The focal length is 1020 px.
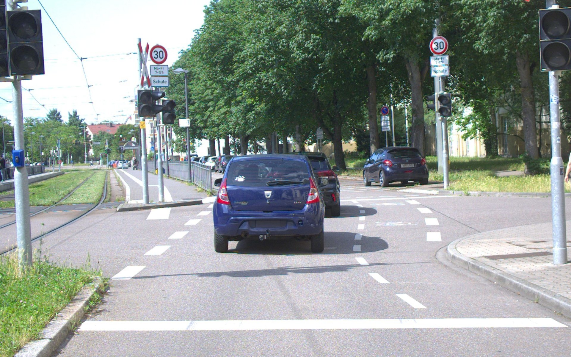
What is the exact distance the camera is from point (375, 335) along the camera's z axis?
8456 millimetres

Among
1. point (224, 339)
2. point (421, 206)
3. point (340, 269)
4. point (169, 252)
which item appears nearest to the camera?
point (224, 339)

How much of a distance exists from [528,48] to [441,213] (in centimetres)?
1135

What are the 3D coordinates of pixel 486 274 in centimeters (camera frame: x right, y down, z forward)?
(254, 124, 1276)

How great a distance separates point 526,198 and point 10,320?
20255mm

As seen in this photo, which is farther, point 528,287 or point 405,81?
point 405,81

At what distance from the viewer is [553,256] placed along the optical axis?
13.0m

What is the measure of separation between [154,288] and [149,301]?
3.14ft

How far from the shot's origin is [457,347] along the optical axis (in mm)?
7928

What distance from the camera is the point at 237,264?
45.7 feet

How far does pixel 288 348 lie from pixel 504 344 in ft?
5.57

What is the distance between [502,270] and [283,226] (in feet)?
13.0

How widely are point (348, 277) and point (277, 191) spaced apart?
294 cm

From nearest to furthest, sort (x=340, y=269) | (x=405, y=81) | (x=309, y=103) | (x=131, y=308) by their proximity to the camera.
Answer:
(x=131, y=308) → (x=340, y=269) → (x=405, y=81) → (x=309, y=103)

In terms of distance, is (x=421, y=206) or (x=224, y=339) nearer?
(x=224, y=339)

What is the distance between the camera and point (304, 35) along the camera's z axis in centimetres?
4519

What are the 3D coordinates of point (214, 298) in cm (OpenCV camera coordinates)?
(-73, 130, 1075)

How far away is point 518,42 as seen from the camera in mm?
32007

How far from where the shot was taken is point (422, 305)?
10187 millimetres

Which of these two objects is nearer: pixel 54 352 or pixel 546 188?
pixel 54 352

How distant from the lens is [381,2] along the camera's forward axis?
1274 inches

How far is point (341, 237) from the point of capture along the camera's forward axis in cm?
1784

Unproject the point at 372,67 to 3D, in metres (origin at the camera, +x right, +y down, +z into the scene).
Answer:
(4.33, -5.19, 49.64)
